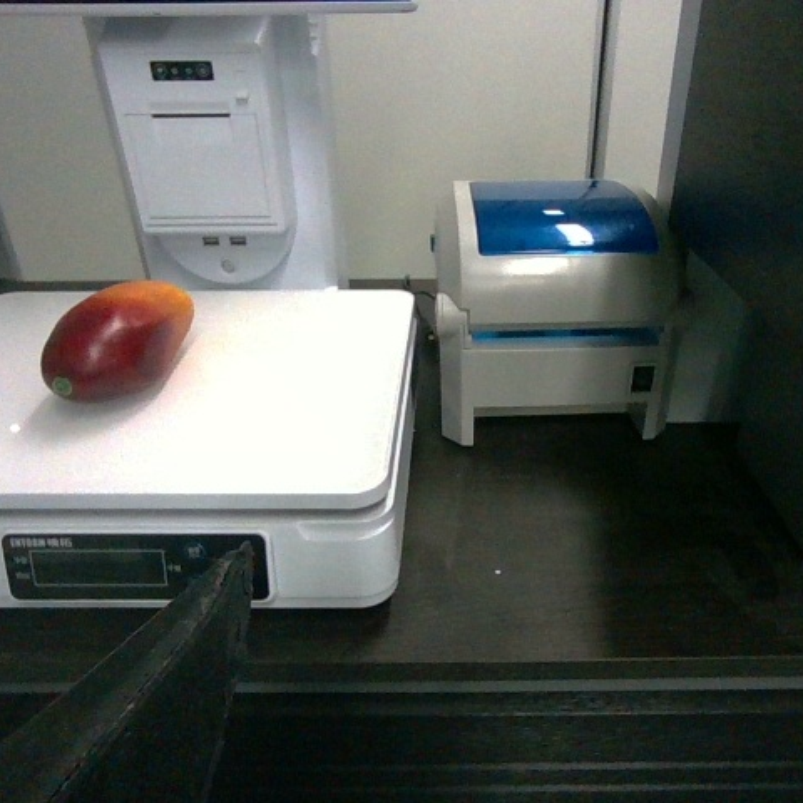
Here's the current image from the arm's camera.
Q1. Image-space vertical direction of the mango relative to the scale at x=101, y=485: up or down?
A1. up

Q2. Is the mango thinner than 6 centimeters across?
A2. no

Q3. which way must the mango travel sideways to end up centred in the photo?
A3. right

Q4. Horizontal centring check: should the scale at x=101, y=485 move left or right, with the camera held still?
A4. right

